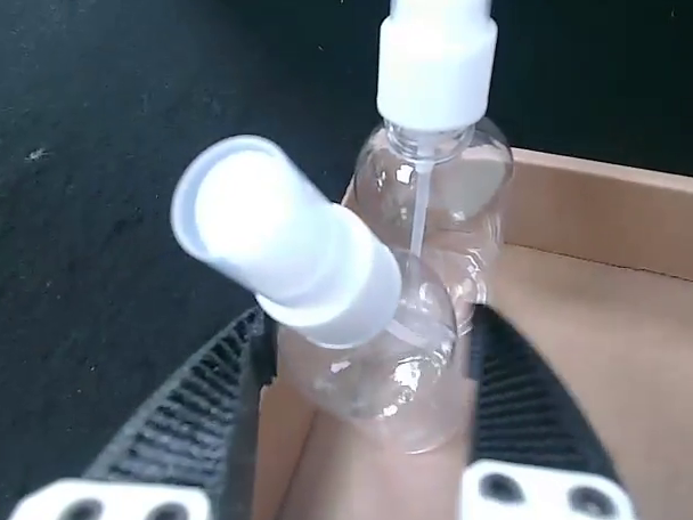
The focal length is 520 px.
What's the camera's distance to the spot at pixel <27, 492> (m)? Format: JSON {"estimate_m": 0.202}
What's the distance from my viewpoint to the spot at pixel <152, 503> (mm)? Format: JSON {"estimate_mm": 76}
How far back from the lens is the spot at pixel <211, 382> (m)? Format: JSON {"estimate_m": 0.106}
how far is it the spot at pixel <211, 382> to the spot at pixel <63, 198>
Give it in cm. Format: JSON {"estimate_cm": 20.7}
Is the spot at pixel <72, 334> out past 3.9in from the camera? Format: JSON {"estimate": true}
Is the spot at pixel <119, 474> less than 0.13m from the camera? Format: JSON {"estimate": true}
